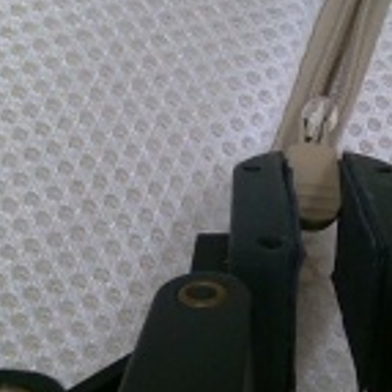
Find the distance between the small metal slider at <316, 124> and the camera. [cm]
approximately 12.6cm
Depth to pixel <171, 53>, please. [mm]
approximately 130mm
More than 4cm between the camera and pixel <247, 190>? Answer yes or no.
yes
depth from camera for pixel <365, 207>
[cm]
approximately 8.3cm
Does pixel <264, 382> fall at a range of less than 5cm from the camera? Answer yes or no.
no
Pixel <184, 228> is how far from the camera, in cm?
approximately 12.1cm
